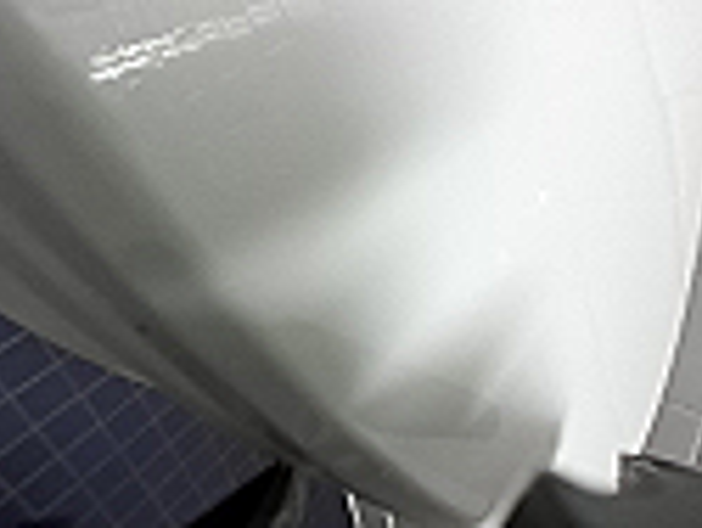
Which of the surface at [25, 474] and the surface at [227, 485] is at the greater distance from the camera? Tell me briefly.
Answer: Looks like the surface at [227, 485].
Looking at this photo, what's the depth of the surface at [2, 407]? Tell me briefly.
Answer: I'd estimate 55.6 centimeters.
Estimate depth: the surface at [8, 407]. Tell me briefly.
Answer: I'd say 56.0 centimeters.
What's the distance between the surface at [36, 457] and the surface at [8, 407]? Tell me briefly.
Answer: That's roughly 7.8 centimeters.
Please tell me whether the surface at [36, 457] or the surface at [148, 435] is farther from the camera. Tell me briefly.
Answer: The surface at [148, 435] is the more distant one.
